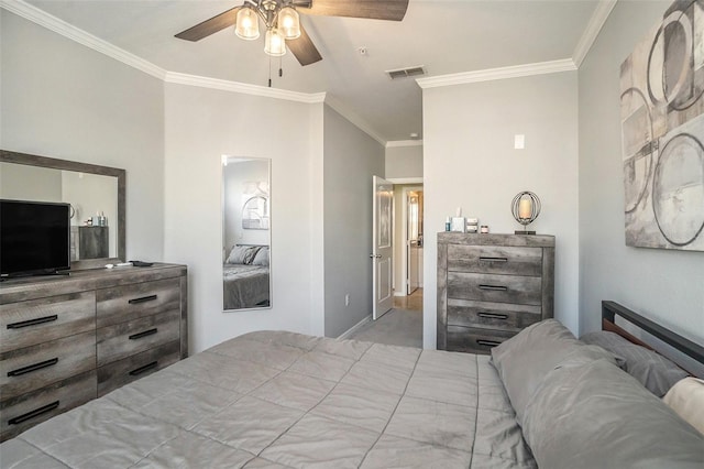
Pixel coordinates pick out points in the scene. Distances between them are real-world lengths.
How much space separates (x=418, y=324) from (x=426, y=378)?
11.1 ft

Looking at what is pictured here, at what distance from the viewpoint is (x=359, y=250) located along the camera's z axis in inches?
178

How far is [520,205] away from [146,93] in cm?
337

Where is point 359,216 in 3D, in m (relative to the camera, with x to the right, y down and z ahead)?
(0.10, -0.25, 4.54)

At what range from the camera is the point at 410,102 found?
12.4 feet

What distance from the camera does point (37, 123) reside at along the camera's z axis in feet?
7.30

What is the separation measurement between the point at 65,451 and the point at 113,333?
1469mm

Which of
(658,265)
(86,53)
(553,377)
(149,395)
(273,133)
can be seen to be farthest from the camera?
(273,133)

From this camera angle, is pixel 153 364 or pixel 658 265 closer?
pixel 658 265

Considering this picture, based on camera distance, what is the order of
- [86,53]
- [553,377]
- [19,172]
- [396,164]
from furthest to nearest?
[396,164] → [86,53] → [19,172] → [553,377]

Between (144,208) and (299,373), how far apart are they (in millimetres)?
2321

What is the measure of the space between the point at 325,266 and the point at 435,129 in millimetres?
1798

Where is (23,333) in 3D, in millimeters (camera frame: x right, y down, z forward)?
(-1737, 521, 1770)

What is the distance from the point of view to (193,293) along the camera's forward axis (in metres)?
3.20

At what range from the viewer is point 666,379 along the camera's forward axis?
1043 millimetres

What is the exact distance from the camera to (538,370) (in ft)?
3.84

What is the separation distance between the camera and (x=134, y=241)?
285 cm

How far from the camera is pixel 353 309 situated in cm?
437

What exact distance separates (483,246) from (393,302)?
11.9ft

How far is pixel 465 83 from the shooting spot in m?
3.10

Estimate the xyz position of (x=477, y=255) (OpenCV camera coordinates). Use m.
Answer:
(0.96, 0.16, 2.54)

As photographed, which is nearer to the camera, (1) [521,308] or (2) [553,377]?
(2) [553,377]

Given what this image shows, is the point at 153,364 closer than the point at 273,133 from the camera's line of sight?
Yes
